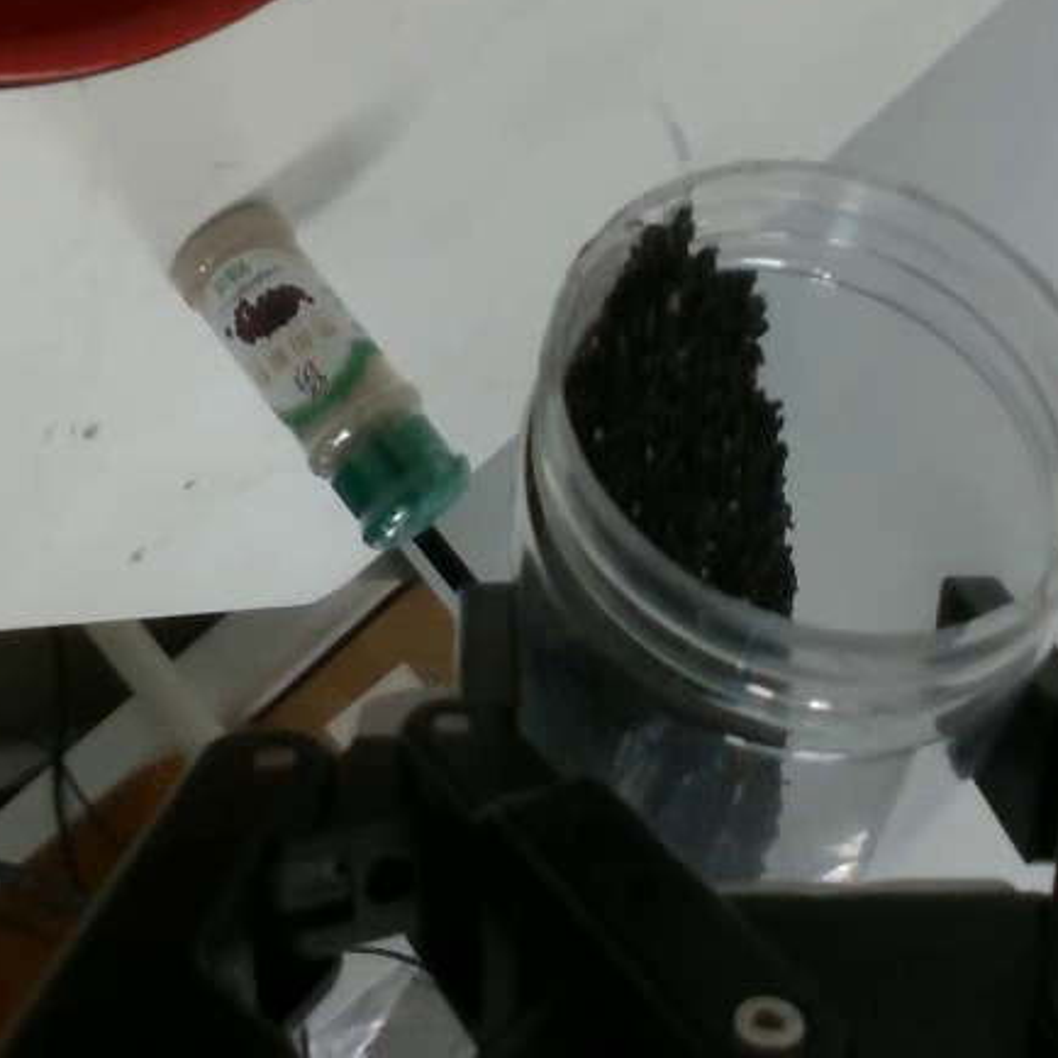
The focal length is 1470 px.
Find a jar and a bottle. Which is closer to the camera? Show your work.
Jar: at (769, 739), depth ≈ 15.7 cm
Bottle: at (364, 430), depth ≈ 40.3 cm
Comparison: 15.7 < 40.3
Closer: jar
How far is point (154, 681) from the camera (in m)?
1.239
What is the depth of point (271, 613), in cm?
125.8
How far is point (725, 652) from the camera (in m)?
0.151
